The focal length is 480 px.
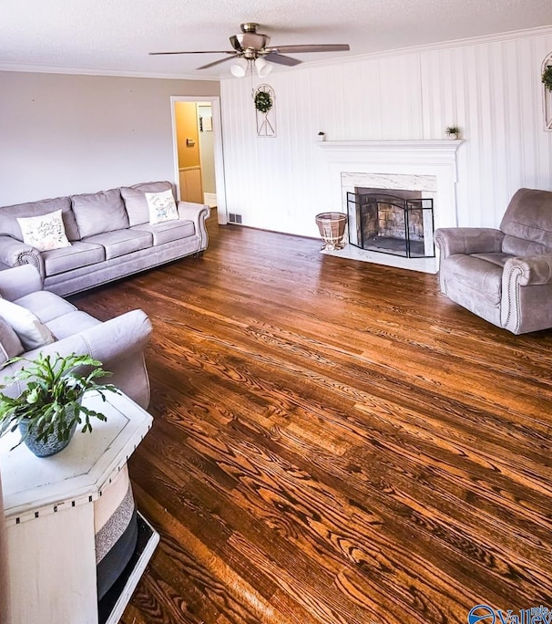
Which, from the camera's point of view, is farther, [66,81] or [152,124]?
[152,124]

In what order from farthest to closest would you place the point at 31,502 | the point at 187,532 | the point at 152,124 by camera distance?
1. the point at 152,124
2. the point at 187,532
3. the point at 31,502

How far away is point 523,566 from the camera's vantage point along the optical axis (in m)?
1.80

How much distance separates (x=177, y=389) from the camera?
3.15m

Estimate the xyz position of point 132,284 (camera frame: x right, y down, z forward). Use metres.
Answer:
(-1.63, -0.32, 5.49)

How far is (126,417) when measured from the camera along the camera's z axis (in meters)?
1.89

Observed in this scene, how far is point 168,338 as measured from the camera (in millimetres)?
3957

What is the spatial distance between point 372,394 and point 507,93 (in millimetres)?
3668

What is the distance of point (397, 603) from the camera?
5.53 feet

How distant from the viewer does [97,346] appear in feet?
7.86

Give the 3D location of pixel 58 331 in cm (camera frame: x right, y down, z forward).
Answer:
(-140, 13, 311)

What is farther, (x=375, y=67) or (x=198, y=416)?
(x=375, y=67)

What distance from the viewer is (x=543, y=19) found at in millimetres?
4073

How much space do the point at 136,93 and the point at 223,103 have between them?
1.61 metres

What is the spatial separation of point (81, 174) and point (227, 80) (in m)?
2.88

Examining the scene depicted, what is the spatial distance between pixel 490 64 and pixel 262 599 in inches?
205

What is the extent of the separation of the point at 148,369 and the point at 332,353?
1.35 metres

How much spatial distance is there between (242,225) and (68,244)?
3.32 m

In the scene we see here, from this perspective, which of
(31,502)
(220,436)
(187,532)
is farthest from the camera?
(220,436)

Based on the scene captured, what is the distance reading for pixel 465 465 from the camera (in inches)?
92.3

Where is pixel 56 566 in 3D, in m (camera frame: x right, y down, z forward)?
(-0.68, 0.79, 1.50)

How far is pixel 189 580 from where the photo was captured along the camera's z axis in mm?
1809
